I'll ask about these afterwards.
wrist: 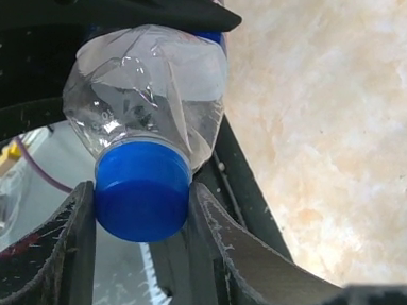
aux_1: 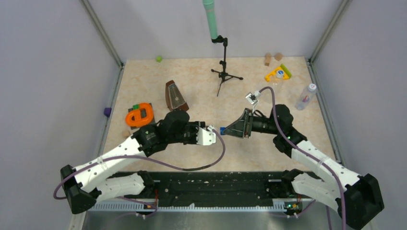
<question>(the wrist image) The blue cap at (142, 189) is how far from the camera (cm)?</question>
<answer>13.1 centimeters</answer>
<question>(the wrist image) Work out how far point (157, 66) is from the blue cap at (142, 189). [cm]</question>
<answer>5.4 centimeters</answer>
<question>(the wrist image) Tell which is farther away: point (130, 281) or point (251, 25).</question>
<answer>point (251, 25)</answer>
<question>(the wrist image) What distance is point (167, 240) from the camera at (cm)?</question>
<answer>9.7 centimeters</answer>
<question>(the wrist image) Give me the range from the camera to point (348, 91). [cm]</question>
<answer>40.6 centimeters</answer>
